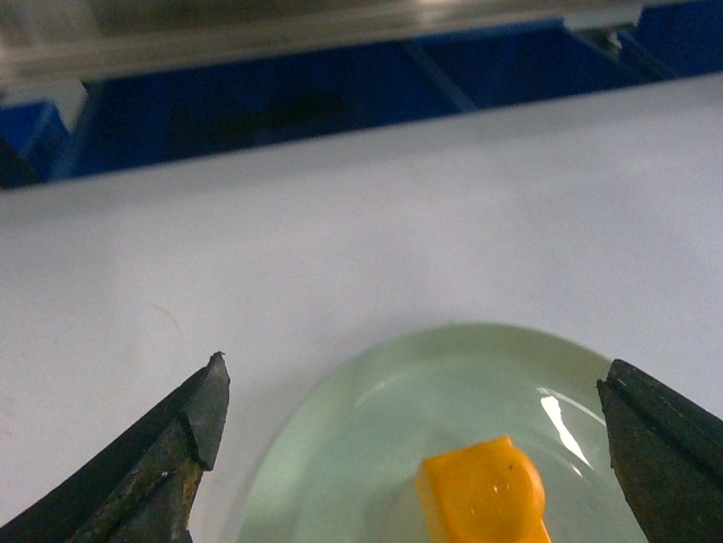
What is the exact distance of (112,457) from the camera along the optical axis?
0.231ft

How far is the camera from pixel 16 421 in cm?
19.3

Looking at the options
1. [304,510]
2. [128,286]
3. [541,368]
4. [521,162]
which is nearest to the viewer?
[304,510]

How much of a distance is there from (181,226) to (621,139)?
28.5cm

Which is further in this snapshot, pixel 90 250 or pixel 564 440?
pixel 90 250

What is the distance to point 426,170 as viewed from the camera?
0.281m

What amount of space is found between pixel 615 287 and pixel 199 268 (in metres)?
0.215

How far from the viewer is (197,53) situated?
8.22 inches

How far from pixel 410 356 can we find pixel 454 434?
36mm

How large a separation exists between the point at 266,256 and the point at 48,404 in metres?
0.117

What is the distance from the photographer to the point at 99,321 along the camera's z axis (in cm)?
22.0

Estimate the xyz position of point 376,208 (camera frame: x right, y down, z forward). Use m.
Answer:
(0.003, -0.042, 0.261)

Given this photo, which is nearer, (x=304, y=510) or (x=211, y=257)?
(x=304, y=510)

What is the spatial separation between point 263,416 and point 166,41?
17.2 centimetres

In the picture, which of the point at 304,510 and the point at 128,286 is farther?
the point at 128,286

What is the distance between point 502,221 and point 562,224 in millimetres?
34

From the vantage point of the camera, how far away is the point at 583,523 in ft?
0.541

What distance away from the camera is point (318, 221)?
25.5 centimetres

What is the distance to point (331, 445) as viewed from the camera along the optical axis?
179mm

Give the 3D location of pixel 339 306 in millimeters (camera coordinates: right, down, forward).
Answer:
(-16, 11, 223)

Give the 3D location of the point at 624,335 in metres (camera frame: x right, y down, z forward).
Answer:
(0.121, 0.025, 0.217)

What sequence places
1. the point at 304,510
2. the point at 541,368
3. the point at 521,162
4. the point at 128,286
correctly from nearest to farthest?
the point at 304,510 < the point at 541,368 < the point at 128,286 < the point at 521,162

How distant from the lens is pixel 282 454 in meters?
0.170
